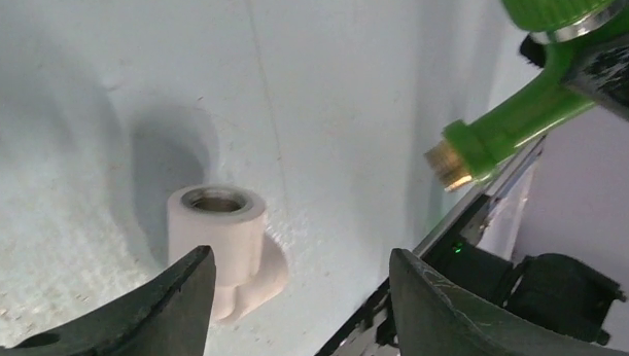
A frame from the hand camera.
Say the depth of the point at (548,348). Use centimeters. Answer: about 6.7 centimeters
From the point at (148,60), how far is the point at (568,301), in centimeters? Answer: about 38.0 centimeters
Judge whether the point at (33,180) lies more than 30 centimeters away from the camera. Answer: no
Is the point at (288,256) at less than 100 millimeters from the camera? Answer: no
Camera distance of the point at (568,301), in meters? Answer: about 0.372 meters
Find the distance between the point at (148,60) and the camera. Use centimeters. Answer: about 15.1 centimeters
